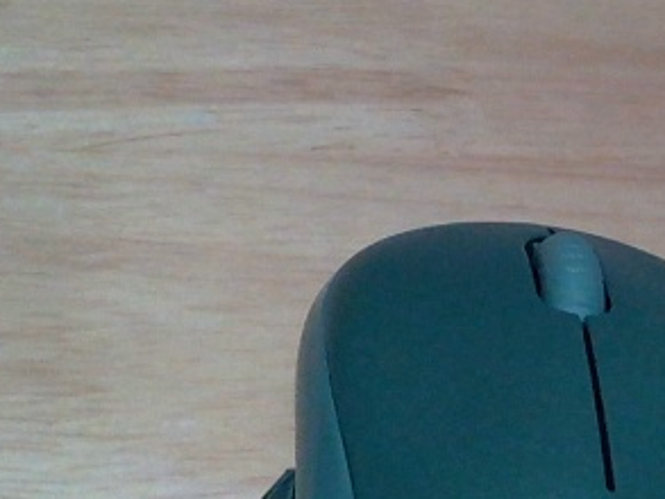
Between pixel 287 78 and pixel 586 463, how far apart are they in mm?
120

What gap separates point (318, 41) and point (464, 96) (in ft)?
0.106

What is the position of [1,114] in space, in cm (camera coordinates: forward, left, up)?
(16.6, 5.6, 2.3)

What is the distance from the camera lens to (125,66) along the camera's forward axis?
0.587ft

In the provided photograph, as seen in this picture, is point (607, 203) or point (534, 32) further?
point (534, 32)

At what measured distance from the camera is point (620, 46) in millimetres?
206

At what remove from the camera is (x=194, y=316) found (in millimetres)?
140

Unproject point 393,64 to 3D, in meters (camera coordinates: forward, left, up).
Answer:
(0.190, -0.013, 0.038)

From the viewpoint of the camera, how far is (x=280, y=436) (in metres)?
0.127

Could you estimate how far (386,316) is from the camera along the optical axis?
0.099m

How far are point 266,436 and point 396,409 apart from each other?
0.043m

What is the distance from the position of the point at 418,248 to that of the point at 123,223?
59mm

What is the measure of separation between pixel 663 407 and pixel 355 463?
3.1cm

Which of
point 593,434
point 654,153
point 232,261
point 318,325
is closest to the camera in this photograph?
point 593,434

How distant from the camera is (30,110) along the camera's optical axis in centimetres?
16.7

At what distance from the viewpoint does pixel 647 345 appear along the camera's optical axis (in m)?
0.093

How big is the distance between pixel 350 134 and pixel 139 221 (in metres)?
0.044

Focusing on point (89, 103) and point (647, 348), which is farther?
point (89, 103)

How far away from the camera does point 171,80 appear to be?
0.178m

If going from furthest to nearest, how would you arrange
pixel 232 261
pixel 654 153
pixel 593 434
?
1. pixel 654 153
2. pixel 232 261
3. pixel 593 434

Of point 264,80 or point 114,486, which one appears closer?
point 114,486

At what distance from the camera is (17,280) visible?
141 mm

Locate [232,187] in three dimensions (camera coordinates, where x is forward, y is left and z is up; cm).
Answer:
(16.0, 1.7, 1.1)
